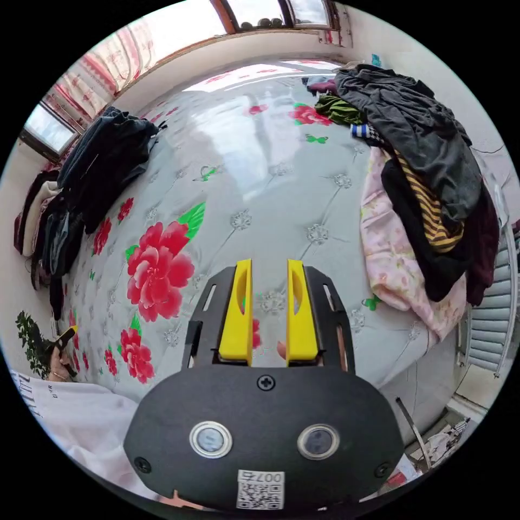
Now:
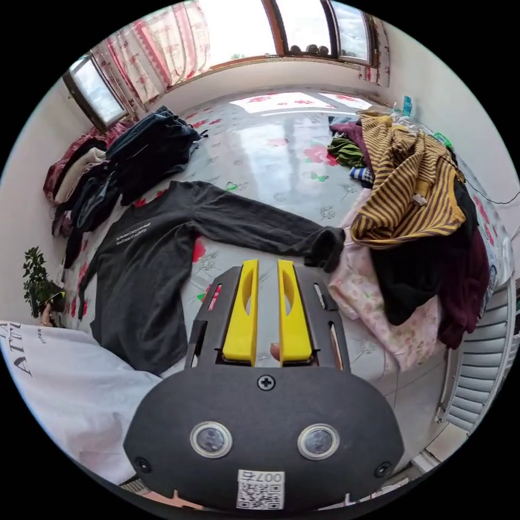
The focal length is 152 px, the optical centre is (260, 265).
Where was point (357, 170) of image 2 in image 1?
[358, 128]
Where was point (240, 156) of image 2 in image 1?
[210, 136]
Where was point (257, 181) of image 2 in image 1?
[239, 158]
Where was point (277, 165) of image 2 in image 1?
[258, 136]
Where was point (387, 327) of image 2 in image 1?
[430, 306]
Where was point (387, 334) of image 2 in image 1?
[431, 313]
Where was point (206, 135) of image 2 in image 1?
[165, 125]
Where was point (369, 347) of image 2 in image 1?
[415, 333]
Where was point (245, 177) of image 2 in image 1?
[222, 157]
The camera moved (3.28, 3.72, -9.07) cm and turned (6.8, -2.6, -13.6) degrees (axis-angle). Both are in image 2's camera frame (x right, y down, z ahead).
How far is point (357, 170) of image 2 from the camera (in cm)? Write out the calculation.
Same point in image 1: (358, 128)
Lens distortion: too large to triangulate
Estimated depth: about 34.9 cm
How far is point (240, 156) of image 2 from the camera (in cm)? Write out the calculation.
Same point in image 1: (210, 136)
Lens distortion: too large to triangulate
Estimated depth: about 48.9 cm
